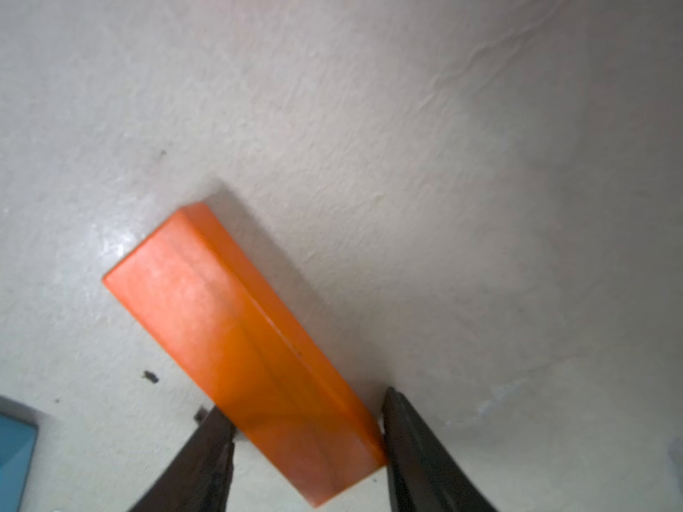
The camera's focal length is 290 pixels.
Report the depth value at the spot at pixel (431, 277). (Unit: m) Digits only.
0.089

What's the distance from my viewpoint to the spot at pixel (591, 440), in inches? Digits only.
4.3

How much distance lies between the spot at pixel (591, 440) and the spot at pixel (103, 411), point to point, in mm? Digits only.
168

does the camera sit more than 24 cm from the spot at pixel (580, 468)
No

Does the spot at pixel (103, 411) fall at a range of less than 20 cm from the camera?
Yes

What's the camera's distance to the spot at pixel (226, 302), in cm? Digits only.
6.9

